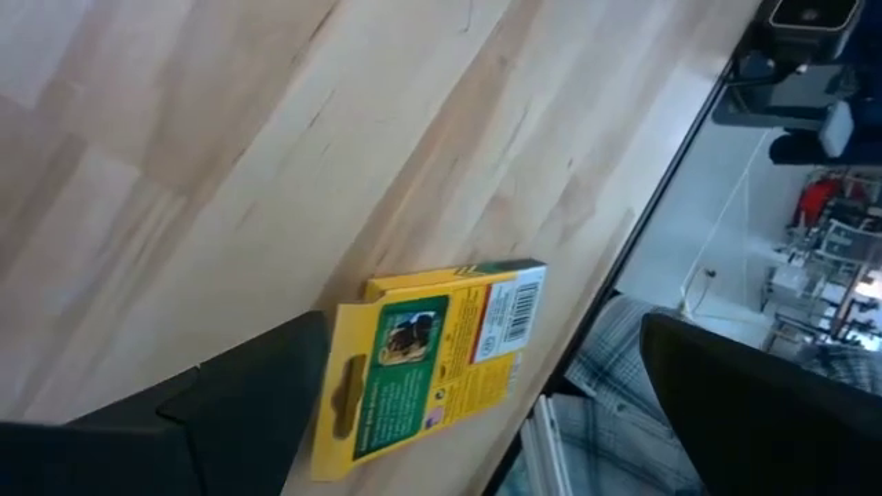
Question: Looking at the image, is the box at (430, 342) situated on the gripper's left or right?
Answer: I'm going with left.

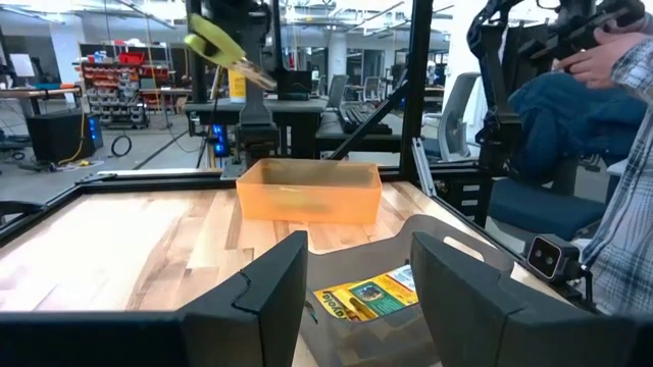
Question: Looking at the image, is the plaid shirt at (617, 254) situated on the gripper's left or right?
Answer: I'm going with right.

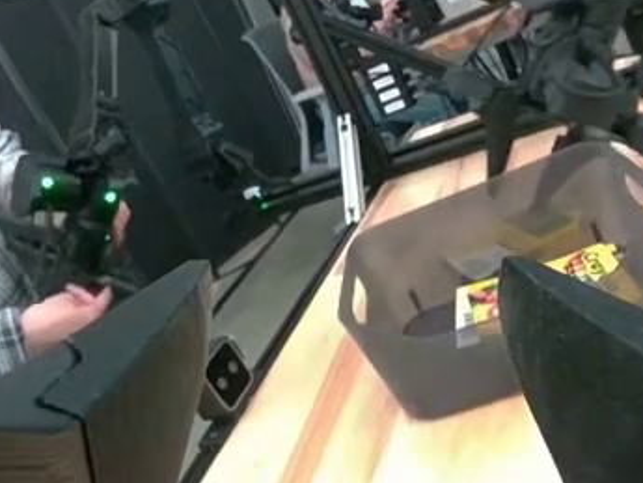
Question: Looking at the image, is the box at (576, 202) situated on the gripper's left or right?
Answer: I'm going with right.

